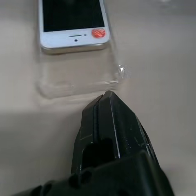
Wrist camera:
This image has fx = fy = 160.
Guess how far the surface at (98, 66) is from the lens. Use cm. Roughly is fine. 12 cm
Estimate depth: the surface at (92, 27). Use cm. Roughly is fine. 12 cm
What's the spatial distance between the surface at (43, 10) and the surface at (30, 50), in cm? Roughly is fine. 3 cm
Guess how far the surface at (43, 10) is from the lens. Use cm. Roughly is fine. 12 cm
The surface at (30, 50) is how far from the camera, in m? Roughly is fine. 0.12 m
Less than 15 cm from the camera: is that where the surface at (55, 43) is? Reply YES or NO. YES
